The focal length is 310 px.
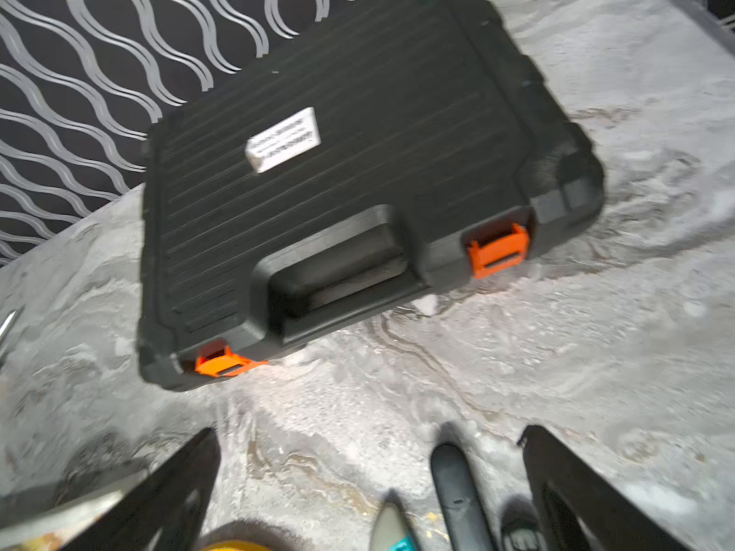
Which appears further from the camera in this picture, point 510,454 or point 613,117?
point 613,117

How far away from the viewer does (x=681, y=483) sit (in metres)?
0.180

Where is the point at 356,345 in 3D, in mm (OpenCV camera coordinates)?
(-10, 57, 274)

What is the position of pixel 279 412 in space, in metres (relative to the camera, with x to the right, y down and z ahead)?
(-0.078, 0.113, 0.280)

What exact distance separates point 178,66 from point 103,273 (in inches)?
10.71

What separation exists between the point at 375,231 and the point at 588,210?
5.42 inches

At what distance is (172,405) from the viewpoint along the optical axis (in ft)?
1.058

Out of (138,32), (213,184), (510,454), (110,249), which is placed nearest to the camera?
(510,454)

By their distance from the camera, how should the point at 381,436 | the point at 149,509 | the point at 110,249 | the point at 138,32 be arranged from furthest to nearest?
the point at 110,249 → the point at 138,32 → the point at 381,436 → the point at 149,509

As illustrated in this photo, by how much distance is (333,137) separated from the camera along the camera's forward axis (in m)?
0.256

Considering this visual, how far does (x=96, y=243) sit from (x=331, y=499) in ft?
1.518

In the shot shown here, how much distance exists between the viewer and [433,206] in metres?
0.206

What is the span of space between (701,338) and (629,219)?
8.8 centimetres

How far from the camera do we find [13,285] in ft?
1.605

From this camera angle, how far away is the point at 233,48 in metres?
0.393

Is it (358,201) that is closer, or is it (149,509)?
(149,509)

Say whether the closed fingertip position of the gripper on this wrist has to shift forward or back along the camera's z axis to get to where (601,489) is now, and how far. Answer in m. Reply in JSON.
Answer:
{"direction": "back", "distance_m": 0.029}

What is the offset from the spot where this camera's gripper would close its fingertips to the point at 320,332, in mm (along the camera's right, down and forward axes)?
(-40, -8, 145)

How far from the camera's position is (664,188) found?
0.229m

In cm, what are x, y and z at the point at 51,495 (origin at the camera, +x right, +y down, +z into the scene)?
(-33.2, 21.6, 33.9)

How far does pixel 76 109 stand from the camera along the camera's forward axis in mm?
401

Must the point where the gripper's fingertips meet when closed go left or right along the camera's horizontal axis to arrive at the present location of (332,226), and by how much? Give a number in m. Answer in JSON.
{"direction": "left", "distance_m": 0.029}

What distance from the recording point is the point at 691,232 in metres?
0.215

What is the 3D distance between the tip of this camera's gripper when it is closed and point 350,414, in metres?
0.173

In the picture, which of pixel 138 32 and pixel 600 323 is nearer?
pixel 600 323

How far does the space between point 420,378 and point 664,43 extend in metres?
0.350

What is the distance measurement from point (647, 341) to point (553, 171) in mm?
129
